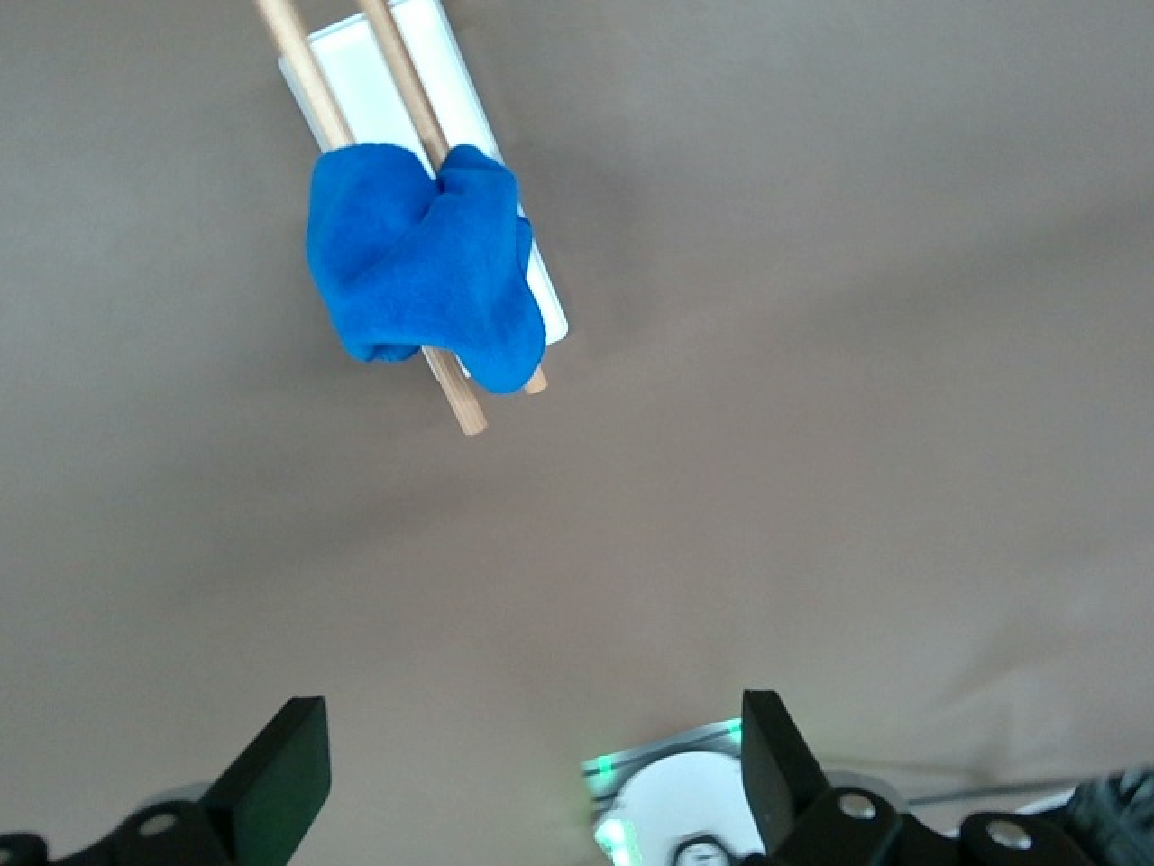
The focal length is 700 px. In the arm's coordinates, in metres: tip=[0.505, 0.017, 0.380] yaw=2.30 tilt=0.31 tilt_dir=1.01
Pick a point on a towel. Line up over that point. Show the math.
Towel: at (419, 260)
Going straight down, the gripper lands at: (520, 330)
Offset right in the image ~ -0.041 m
Offset up in the image ~ 0.080 m
Image right, in the arm's axes = (cos(yaw), sin(yaw)) = (cos(2.30), sin(2.30)) = (-0.666, 0.746)
Image up, in the arm's axes = (-sin(yaw), cos(yaw)) = (-0.746, -0.666)
Move = offset right * image right + offset up * image up = -0.041 * (-0.666, 0.746) + 0.080 * (-0.746, -0.666) = (-0.032, -0.084) m
Target = tip + move = (0.505, 0.017) + (-0.032, -0.084) = (0.473, -0.067) m
Length of the move = sqrt((-0.032)**2 + (-0.084)**2) = 0.090 m
Lined up before the move (within 0.02 m)? 0.090 >= 0.02, so no
